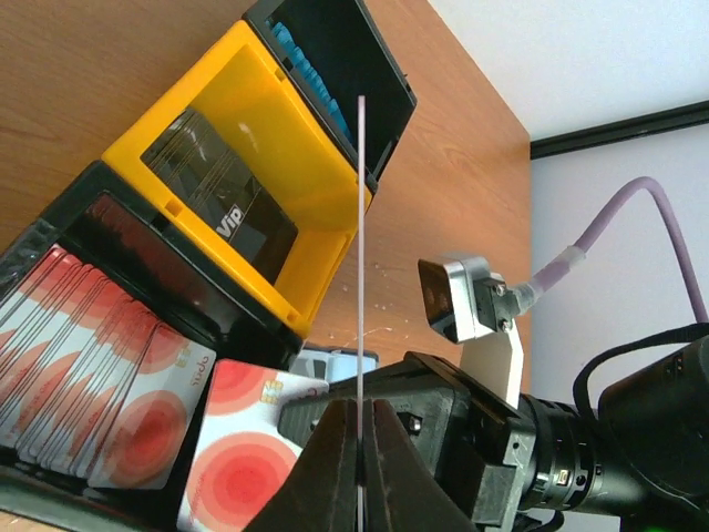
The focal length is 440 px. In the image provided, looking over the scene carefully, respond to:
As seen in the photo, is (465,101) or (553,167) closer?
(465,101)

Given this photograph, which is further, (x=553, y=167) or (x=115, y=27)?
(x=553, y=167)

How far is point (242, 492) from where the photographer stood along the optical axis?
8.18 inches

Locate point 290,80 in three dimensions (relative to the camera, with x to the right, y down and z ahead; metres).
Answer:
(-0.036, -0.112, 0.259)

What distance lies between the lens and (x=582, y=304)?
0.814m

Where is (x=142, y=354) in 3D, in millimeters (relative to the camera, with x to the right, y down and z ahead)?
(-117, 49, 242)

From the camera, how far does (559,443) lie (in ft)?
0.709

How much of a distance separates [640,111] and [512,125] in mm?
232

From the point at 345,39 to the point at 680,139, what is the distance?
28.94 inches

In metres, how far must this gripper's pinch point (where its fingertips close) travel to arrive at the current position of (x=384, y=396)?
0.113

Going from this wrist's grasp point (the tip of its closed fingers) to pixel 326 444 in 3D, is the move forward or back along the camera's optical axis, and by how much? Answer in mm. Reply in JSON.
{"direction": "back", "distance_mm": 23}

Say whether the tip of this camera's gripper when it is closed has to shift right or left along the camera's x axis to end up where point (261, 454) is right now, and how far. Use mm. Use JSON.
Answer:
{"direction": "left", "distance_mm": 44}

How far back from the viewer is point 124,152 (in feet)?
0.599

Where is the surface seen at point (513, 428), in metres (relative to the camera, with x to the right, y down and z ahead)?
(0.068, 0.067, 0.180)

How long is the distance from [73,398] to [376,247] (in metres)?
0.301

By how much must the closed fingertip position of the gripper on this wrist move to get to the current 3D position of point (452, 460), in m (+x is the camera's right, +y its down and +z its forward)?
(0.046, 0.055, 0.106)

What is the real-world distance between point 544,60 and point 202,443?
28.67 inches

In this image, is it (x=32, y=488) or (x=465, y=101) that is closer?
(x=32, y=488)

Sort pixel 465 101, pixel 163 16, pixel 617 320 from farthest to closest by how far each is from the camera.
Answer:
pixel 617 320 > pixel 465 101 > pixel 163 16

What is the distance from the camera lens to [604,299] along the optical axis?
79.3cm

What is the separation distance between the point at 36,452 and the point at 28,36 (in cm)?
21.1

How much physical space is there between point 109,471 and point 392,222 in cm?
34.4

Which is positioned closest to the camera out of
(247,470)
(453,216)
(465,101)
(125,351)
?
(247,470)

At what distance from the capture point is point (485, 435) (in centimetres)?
19.3

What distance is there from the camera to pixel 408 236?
1.641ft

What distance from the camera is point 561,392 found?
80.4 centimetres

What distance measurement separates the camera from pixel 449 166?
0.593 m
